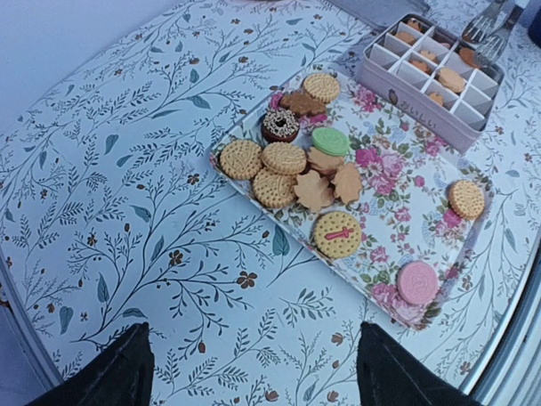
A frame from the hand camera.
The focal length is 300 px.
Lateral offset direction of the divided pink box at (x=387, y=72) relative to the TCP: left or right? Reply in plain English.
The divided pink box lies to the gripper's right.

In which lateral direction, left or right, does the brown cookie at (x=301, y=103) sit relative to the gripper? Reply in plain English.
To reach the brown cookie at (x=301, y=103), the hand has to go right.

Looking through the gripper camera, what's the vertical distance between the gripper's aim line and the brown cookie at (x=301, y=103)? Reply in plain English.
The up/down move of the end effector in its own frame that lines it up with the brown cookie at (x=301, y=103) is 0.027 m up.

Would you say the floral tray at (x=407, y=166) is less than 0.1 m from the gripper's fingertips? Yes or no?
No

How far must you still advance to be level with the brown cookie at (x=301, y=103)? Reply in plain English.
The approach depth from the fingertips to the brown cookie at (x=301, y=103) is about 0.302 m.

